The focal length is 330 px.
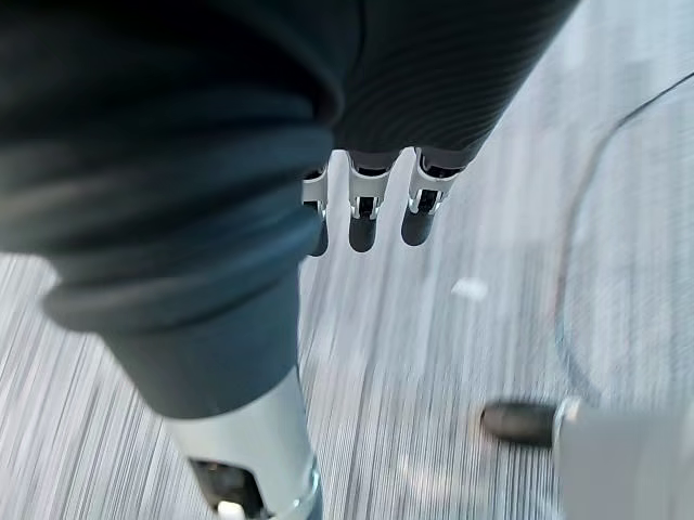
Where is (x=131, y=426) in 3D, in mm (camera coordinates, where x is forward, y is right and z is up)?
(712, -456, -333)

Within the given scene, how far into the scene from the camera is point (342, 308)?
613 millimetres

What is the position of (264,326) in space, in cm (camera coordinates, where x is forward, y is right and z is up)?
(6.4, -1.5, -1.0)

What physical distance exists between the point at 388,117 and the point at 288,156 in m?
0.033

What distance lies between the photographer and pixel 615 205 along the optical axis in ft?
1.642

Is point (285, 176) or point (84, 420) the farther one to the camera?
point (84, 420)

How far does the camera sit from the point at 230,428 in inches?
2.63

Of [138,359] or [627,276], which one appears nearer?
[138,359]

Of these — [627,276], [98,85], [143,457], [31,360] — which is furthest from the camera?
[31,360]

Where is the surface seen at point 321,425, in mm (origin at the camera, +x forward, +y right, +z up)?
(575, -34, -266)

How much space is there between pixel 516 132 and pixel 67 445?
118.3 cm

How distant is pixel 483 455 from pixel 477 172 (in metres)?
0.462

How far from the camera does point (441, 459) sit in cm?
50.4

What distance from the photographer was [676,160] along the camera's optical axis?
48.3 cm

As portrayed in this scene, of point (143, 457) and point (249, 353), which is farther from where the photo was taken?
point (143, 457)

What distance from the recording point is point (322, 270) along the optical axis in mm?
646

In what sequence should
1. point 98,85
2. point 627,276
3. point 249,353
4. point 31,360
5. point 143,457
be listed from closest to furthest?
1. point 98,85
2. point 249,353
3. point 627,276
4. point 143,457
5. point 31,360

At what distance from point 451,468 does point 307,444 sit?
20.22 inches

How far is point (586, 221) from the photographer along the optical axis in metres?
0.510

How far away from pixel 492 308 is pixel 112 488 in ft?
2.780

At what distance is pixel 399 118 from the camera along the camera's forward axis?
80 millimetres

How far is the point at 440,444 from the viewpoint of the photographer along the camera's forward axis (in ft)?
1.672
